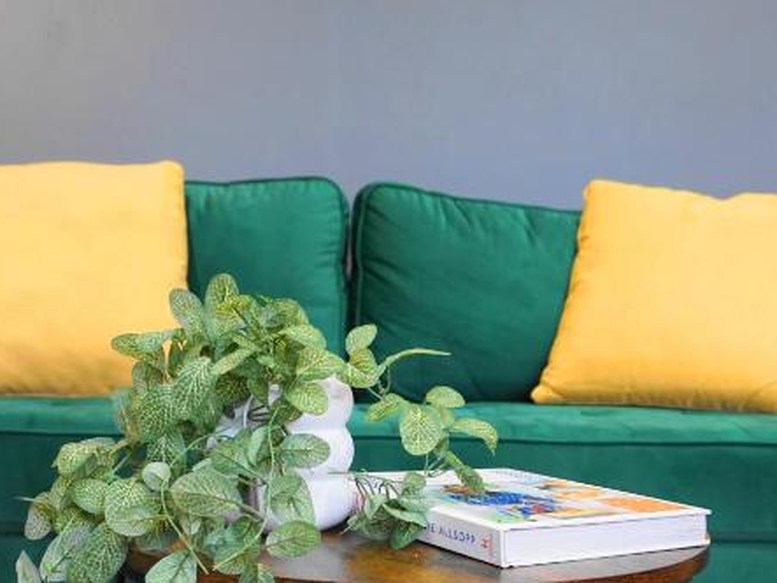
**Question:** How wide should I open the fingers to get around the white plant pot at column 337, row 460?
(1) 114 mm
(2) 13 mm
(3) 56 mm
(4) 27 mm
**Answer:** (1) 114 mm

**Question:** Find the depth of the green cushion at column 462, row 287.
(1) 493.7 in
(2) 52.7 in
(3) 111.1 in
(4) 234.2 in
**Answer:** (3) 111.1 in

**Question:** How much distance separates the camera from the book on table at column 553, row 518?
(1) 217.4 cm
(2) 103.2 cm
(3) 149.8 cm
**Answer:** (3) 149.8 cm

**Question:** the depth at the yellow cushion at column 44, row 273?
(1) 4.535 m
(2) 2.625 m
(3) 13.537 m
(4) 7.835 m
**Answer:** (2) 2.625 m

